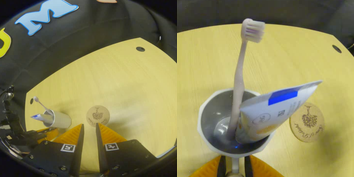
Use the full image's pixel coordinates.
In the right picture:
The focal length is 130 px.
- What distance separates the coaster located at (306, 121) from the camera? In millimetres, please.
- ~261 millimetres
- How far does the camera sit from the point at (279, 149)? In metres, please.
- ~0.213 metres
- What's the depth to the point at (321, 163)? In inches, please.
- ~8.5 inches
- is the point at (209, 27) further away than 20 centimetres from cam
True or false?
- true
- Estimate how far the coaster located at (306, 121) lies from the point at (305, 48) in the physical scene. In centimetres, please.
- ~30.0 centimetres
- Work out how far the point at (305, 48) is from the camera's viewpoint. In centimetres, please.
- ~42.0 centimetres
